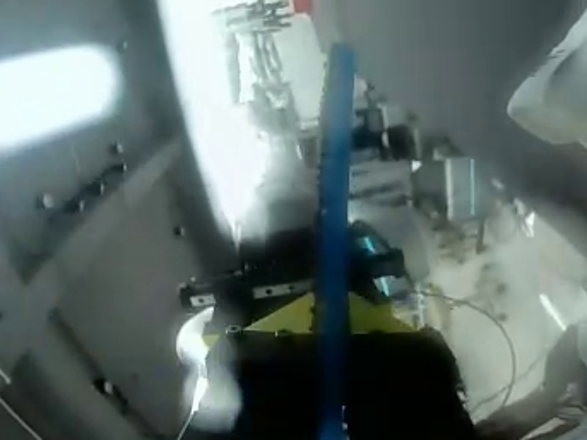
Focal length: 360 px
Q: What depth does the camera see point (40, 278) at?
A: The camera is 1861mm from point (40, 278).
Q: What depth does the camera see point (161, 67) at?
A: The camera is 4325mm from point (161, 67).
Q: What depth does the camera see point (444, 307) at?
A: The camera is 2210mm from point (444, 307).
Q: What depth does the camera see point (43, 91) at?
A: The camera is 1674mm from point (43, 91).
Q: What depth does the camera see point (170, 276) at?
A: The camera is 4198mm from point (170, 276).
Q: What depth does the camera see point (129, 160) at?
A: The camera is 3914mm from point (129, 160).
